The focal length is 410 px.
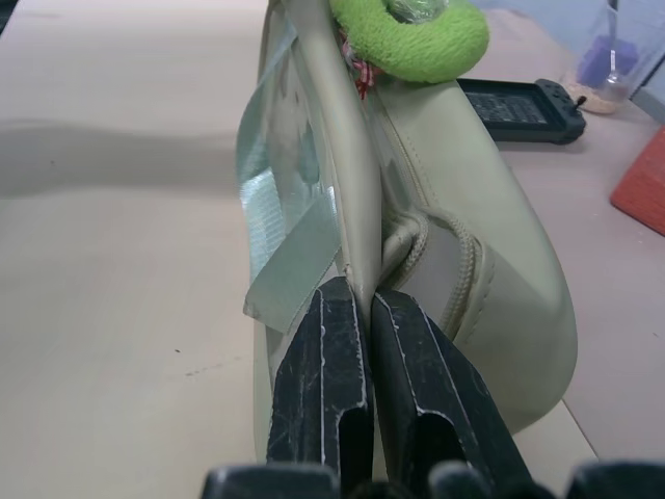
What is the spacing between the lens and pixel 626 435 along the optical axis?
25.9 centimetres

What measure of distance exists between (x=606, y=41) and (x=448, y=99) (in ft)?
1.690

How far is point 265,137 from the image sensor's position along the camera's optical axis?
230mm

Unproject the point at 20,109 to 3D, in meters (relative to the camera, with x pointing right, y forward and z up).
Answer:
(-0.277, 0.364, 0.125)

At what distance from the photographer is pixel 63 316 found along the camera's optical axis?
24.6 cm

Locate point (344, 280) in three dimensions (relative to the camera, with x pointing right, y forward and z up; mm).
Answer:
(4, 92, -7)

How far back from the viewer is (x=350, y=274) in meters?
0.092

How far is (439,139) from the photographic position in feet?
0.478

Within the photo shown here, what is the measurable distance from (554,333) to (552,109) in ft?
1.507

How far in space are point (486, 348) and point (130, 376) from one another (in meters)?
0.203

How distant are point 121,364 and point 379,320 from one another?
0.207m

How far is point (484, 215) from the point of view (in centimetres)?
12.2

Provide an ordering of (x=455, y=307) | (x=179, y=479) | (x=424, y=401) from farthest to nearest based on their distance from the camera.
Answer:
(x=179, y=479) → (x=455, y=307) → (x=424, y=401)

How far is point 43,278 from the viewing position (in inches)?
10.24

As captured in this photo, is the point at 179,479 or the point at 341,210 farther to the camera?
the point at 179,479

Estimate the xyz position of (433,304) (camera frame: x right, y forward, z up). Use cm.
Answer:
(2.6, 10.1, -1.4)

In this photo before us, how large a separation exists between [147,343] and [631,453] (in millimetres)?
305

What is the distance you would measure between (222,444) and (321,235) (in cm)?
15.7

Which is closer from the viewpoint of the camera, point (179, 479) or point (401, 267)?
point (401, 267)

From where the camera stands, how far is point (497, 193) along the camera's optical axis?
126 mm

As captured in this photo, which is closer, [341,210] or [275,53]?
[341,210]

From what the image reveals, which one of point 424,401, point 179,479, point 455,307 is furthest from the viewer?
point 179,479

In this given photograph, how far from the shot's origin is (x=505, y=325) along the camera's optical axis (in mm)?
103
